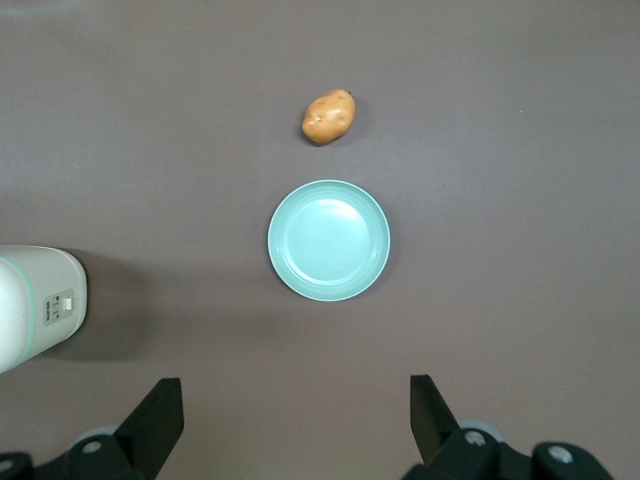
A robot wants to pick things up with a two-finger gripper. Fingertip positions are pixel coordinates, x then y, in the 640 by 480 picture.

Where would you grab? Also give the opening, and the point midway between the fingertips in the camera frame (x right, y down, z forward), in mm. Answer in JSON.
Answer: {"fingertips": [[316, 96], [342, 142]], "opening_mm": 84, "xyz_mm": [8, -195, 618]}

